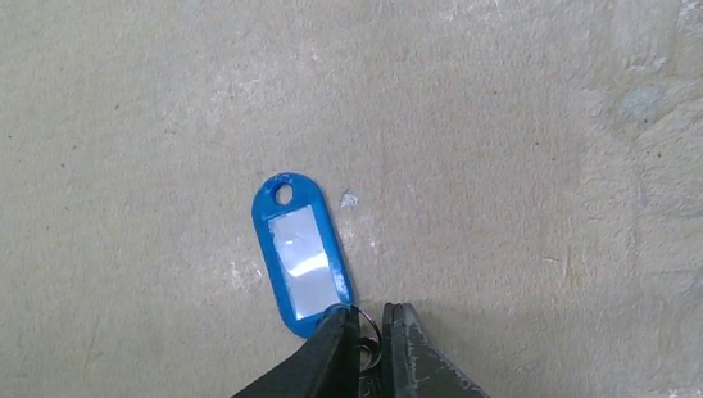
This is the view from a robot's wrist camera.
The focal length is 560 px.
Of the spot at pixel (290, 388) and the spot at pixel (303, 154), the more distant from the viewpoint is the spot at pixel (303, 154).
The z-distance from the camera to the spot at pixel (626, 281) is 0.135 m.
The range from the camera to the spot at pixel (127, 283) is 0.179 m.
A string stretched from the spot at pixel (87, 184) to the spot at pixel (127, 283) would measure 0.035 m.
Depth-wise, of the spot at pixel (672, 258) and the spot at pixel (3, 312), the nearer is the spot at pixel (672, 258).
Between the spot at pixel (303, 154) and the spot at pixel (290, 388), the distance is 0.086 m.
The distance between the lens and the spot at pixel (87, 184) is 0.186 m.
